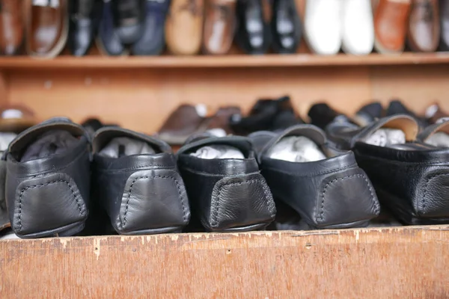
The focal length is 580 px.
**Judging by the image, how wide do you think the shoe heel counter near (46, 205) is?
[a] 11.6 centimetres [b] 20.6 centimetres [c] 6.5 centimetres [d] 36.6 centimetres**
c

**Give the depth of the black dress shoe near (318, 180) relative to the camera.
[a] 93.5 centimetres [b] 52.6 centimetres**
b

